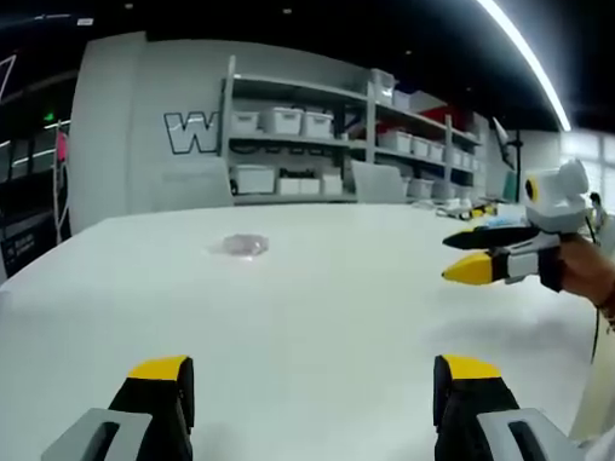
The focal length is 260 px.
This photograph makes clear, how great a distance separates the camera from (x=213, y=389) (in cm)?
14.0

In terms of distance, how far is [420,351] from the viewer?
0.184 metres

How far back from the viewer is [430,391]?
0.137m

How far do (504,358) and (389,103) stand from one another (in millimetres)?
3195

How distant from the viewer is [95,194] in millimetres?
1865

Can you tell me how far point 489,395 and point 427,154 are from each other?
3572 mm

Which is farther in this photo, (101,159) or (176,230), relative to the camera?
(101,159)

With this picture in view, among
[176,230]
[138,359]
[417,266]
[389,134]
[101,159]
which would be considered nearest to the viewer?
[138,359]

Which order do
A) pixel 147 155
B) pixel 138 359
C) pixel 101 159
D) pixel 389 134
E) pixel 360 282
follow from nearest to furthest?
1. pixel 138 359
2. pixel 360 282
3. pixel 101 159
4. pixel 147 155
5. pixel 389 134

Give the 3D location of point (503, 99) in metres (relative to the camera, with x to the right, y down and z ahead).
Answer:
(3.505, -2.466, 3.164)

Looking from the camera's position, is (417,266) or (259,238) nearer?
(417,266)

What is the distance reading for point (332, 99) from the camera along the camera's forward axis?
2718mm

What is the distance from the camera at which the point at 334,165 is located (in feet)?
10.986

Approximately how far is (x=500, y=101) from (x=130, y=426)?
5431 millimetres

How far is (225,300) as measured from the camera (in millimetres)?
269

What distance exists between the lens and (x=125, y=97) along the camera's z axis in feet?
6.056

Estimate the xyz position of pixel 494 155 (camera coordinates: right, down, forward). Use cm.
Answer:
(385.1, -163.9, 410.3)

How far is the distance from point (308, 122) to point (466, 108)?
12.328ft

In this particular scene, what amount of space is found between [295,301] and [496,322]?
235mm

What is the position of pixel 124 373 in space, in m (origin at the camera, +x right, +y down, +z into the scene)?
(-0.140, 0.104, 0.133)

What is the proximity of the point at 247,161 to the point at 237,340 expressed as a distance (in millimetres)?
2848

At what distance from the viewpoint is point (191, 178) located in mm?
1300

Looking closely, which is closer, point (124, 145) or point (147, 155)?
point (124, 145)
